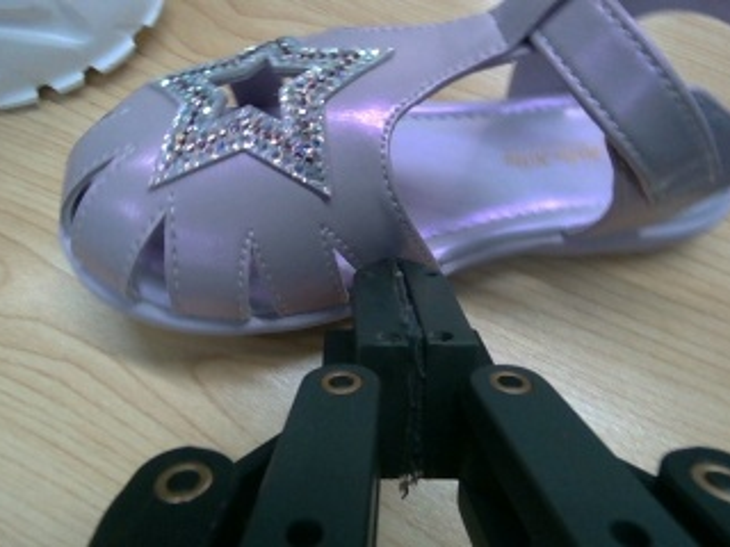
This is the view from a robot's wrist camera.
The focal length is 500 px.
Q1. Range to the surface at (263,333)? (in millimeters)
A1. approx. 125 mm

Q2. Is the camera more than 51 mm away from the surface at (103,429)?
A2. yep

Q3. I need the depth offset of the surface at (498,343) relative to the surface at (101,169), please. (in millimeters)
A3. approx. 29 mm

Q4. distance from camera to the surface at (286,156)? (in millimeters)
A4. approx. 100 mm

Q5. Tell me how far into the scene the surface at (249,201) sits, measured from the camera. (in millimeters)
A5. approx. 101 mm

